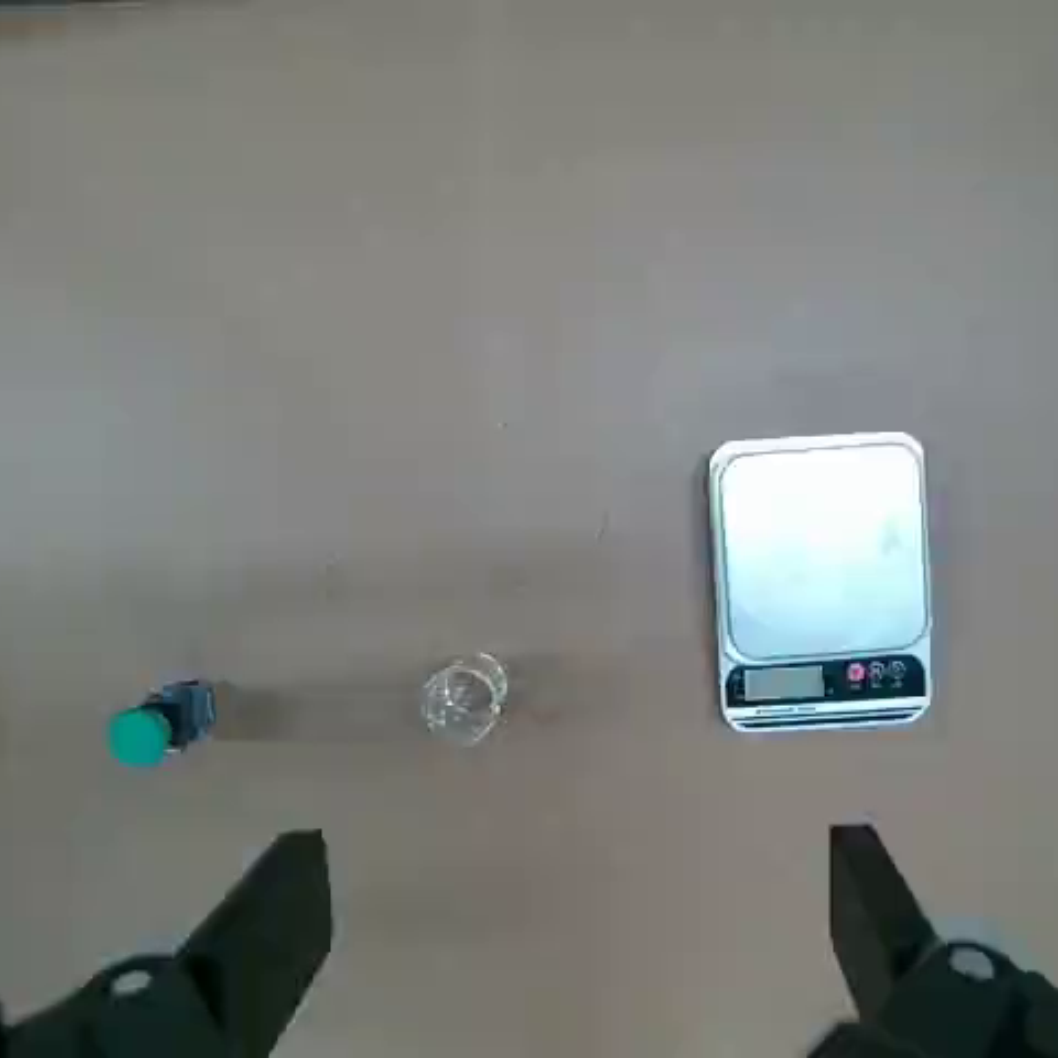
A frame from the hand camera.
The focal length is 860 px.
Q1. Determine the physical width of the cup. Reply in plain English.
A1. Just about 2 inches.

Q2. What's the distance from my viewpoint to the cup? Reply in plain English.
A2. 24 inches from the camera.

